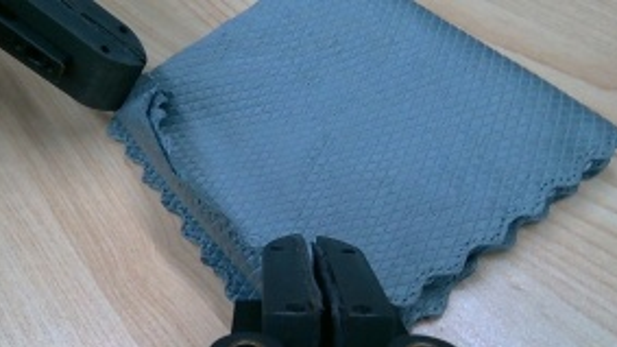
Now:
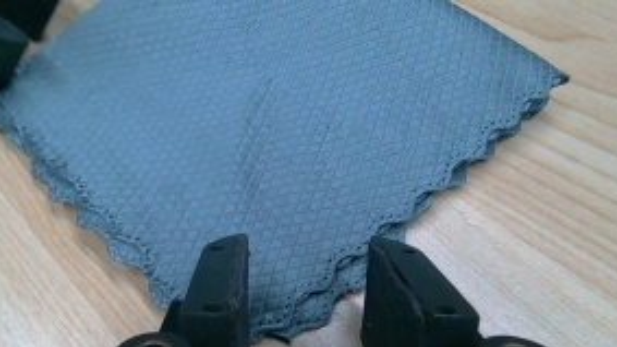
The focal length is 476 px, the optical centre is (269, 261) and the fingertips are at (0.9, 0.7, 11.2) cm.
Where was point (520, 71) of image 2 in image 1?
[582, 131]
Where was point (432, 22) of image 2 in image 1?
[491, 78]
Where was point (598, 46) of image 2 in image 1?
out of view
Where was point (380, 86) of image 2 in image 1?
[436, 140]
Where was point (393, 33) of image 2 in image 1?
[451, 88]
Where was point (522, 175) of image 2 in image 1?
[574, 236]
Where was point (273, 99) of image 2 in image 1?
[329, 153]
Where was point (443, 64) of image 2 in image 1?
[501, 120]
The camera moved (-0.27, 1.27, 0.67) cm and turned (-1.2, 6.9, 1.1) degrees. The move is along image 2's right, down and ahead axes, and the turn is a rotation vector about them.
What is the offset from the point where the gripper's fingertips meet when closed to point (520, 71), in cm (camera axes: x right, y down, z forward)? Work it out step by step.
Match in image 1: (582, 131)
Lens distortion: small
Without the rotation = (582, 131) rotated by (1.2, -6.9, -1.1) degrees = (505, 124)
Disparity in y = 124 - 71 = 53 px
Pixels from centre = 124 - 261 = -137 px
Depth = (focal length * move down - pixels from centre * move ahead) / disparity = (476 * 1.27 - (-137) * 0.67) / 53 = (604.52 - (-91.79)) / 53 = 696.31 / 53 = 13.1 cm
Right of the camera = (x - centre x) * depth / focal length = (520 - 269) * 13.1 / 476 = 6.9 cm
Down from the camera = (y - centre y) * depth / focal length = (71 - 261) * 13.1 / 476 = -5.2 cm
From the fingertips = (right, down, depth) - fingertips = (6.9, -5.2, 13.1) - (0.9, 0.7, 11.2) = (6.0, -5.9, 1.9) cm
Would the fingertips close on that exact spot? no
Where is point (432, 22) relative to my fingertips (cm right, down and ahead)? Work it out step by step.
Match in image 1: (491, 78)
Lens distortion: small
Without the rotation = (491, 78) rotated by (1.2, -6.9, -1.1) degrees = (423, 72)
Disparity in y = 72 - 22 = 50 px
Pixels from centre = 72 - 261 = -189 px
Depth = (focal length * move down - pixels from centre * move ahead) / disparity = (476 * 1.27 - (-189) * 0.67) / 50 = (604.52 - (-126.63)) / 50 = 731.15 / 50 = 14.6 cm
Right of the camera = (x - centre x) * depth / focal length = (432 - 269) * 14.6 / 476 = 5.0 cm
Down from the camera = (y - centre y) * depth / focal length = (22 - 261) * 14.6 / 476 = -7.3 cm
From the fingertips = (right, down, depth) - fingertips = (5.0, -7.3, 14.6) - (0.9, 0.7, 11.2) = (4.1, -8.0, 3.4) cm
Would the fingertips close on that exact spot? no
